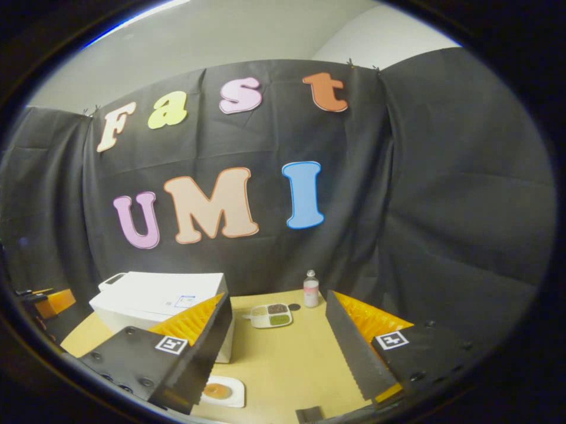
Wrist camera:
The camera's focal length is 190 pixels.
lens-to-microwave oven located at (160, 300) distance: 40.0cm
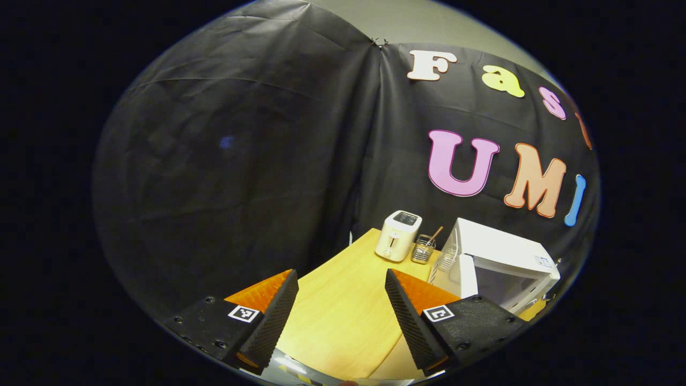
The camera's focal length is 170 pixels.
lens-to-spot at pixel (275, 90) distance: 40.5cm
